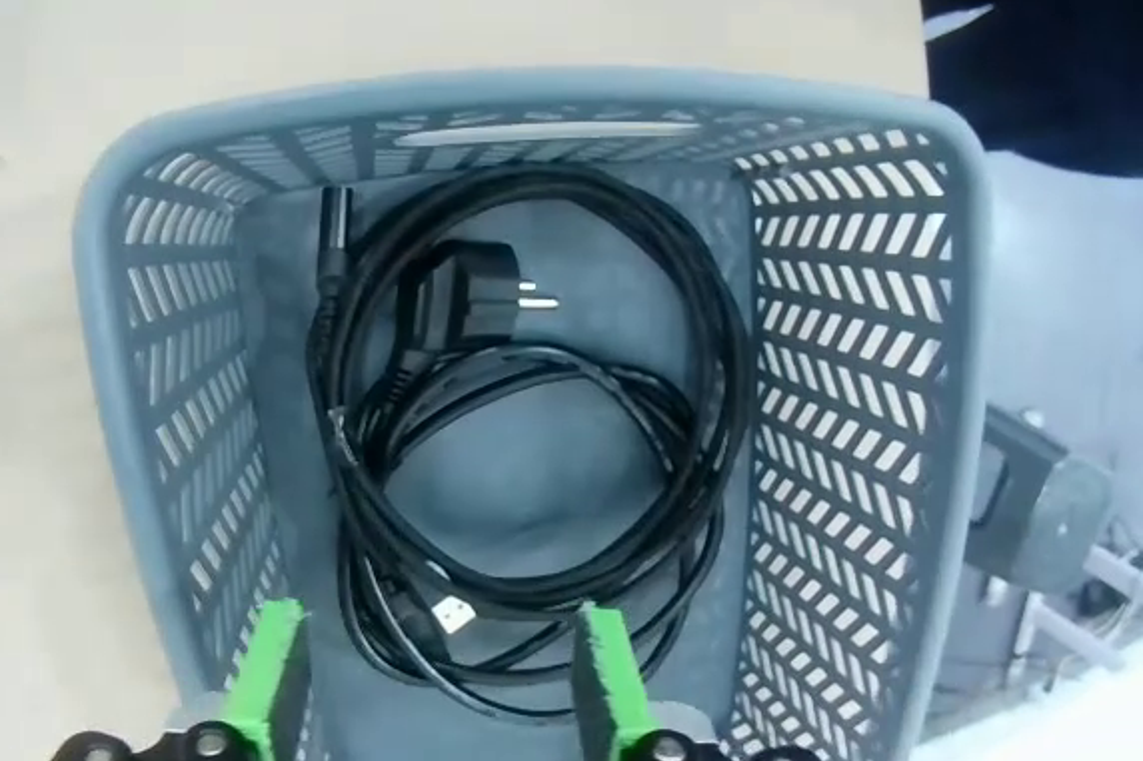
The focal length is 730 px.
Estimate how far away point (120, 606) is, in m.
0.279
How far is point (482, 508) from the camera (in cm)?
29.0
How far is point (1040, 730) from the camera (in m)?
1.535
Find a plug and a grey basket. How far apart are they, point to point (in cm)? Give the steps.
Plug: at (460, 300), depth ≈ 23.2 cm
Grey basket: at (834, 200), depth ≈ 22.0 cm
Difference across the image ≈ 13.1 cm
Depth difference = 23.2 - 22.0 = 1.2 cm
Straight-line distance = √(difference across the image² + depth difference²) = √(13.1² + 1.2²) = 13.2 cm
